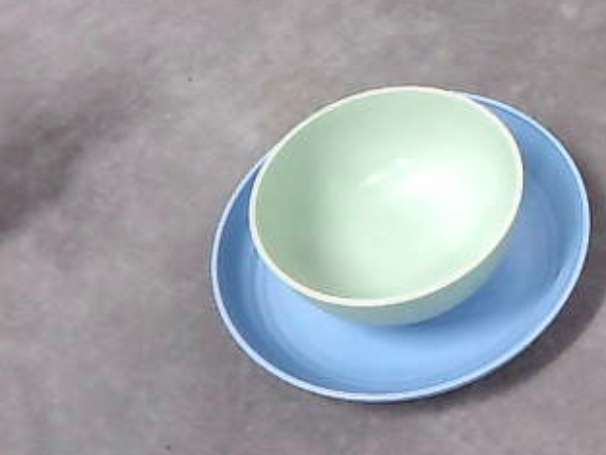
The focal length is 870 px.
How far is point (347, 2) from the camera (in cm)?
58.6
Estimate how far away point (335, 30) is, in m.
0.575
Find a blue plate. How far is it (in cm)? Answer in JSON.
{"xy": [337, 359], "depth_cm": 43.6}
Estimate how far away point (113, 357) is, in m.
0.473
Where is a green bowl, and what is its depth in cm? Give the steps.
Pixel: (386, 204)
Edge pixels: (250, 205), (517, 205)
Size in pixels = 517 - 250 = 267 px
True size ≈ 13.1 cm
Distance = focal length · true size / size in pixels = 870 · 13.1 / 267 = 42.7 cm
